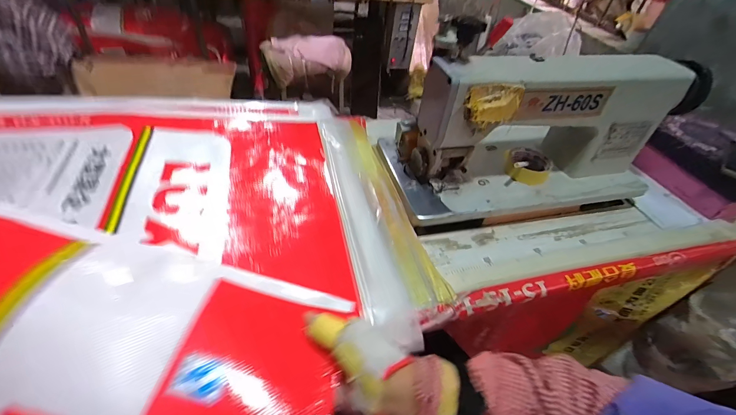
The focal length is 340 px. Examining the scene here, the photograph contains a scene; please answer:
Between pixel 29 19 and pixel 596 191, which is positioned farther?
pixel 29 19

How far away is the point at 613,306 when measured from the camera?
30.21 inches

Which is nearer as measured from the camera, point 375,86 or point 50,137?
point 50,137

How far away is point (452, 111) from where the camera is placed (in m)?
0.492

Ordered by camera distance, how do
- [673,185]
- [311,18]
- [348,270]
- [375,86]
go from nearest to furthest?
[348,270]
[673,185]
[311,18]
[375,86]

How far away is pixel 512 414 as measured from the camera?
29.4cm

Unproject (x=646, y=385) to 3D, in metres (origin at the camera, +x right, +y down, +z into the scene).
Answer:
(0.245, 0.157, 0.297)

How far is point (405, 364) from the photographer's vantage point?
1.008ft

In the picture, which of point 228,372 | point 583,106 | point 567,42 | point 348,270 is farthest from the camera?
point 567,42

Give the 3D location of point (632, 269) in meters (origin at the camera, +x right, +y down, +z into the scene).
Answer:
(0.452, 0.106, 0.577)

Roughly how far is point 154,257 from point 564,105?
2.009 feet

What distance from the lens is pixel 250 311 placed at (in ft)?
1.116

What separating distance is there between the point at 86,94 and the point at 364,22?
153.6cm

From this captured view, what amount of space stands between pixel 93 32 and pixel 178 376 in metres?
2.286

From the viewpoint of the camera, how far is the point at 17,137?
1.800 feet

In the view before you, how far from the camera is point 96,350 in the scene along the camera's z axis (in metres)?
0.298

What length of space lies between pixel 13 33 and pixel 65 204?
0.689 metres

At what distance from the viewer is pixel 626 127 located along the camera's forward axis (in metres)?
0.622

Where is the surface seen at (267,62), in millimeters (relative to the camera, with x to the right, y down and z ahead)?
(-465, -673, 1568)

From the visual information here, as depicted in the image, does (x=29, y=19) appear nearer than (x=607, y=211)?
No

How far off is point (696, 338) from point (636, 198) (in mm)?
334

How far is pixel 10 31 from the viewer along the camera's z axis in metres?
0.800

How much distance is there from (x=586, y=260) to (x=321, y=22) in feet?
6.325
